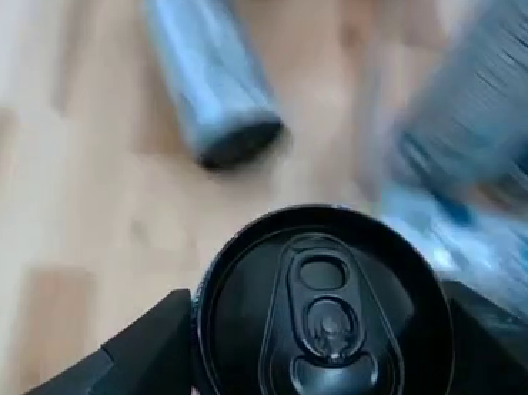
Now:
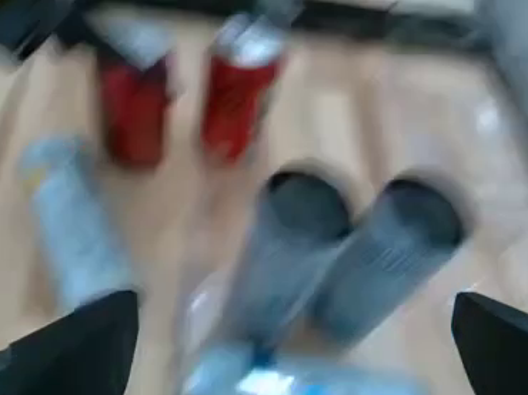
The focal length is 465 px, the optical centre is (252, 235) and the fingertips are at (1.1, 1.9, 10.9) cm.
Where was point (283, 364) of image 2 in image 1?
[482, 217]
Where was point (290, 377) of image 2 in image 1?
[498, 232]
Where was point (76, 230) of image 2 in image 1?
[202, 39]
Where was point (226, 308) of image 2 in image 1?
[393, 147]
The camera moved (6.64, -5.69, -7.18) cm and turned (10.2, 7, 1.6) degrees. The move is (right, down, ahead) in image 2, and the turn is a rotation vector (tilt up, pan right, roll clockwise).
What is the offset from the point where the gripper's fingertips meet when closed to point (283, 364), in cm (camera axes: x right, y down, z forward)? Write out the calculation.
Same point in image 1: (482, 217)
Lens distortion: small
With the camera's turn undone = (482, 217) rotated by (-10.2, -7, -1.6) degrees = (417, 294)
Parallax in x = 417 - 283 = 134 px
Pixels from centre = 417 - 252 = 165 px
Depth = (focal length * move right - pixels from centre * move ahead) / parallax = (465 * 6.64 - 165 * (-7.18)) / 134 = (3087.6 - (-1184.7)) / 134 = 4272.3 / 134 = 31.9 cm
Right of the camera = (x - centre x) * depth / focal length = (283 - 252) * 31.9 / 465 = 2.1 cm
Down from the camera = (y - centre y) * depth / focal length = (364 - 235) * 31.9 / 465 = 8.8 cm
From the fingertips = (right, down, depth) - fingertips = (2.1, 8.8, 31.9) - (1.1, 1.9, 10.9) = (1.0, 6.9, 21.0) cm
Between the fingers? no
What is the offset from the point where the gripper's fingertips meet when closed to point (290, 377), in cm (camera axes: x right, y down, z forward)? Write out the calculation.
Same point in image 1: (498, 232)
Lens distortion: small
With the camera's turn undone = (498, 232) rotated by (-10.2, -7, -1.6) degrees = (433, 308)
Parallax in x = 433 - 290 = 143 px
Pixels from centre = 433 - 252 = 181 px
Depth = (focal length * move right - pixels from centre * move ahead) / parallax = (465 * 6.64 - 181 * (-7.18)) / 143 = (3087.6 - (-1299.58)) / 143 = 4387.18 / 143 = 30.7 cm
Right of the camera = (x - centre x) * depth / focal length = (290 - 252) * 30.7 / 465 = 2.5 cm
Down from the camera = (y - centre y) * depth / focal length = (377 - 235) * 30.7 / 465 = 9.4 cm
From the fingertips = (right, down, depth) - fingertips = (2.5, 9.4, 30.7) - (1.1, 1.9, 10.9) = (1.4, 7.5, 19.8) cm
Between the fingers? no
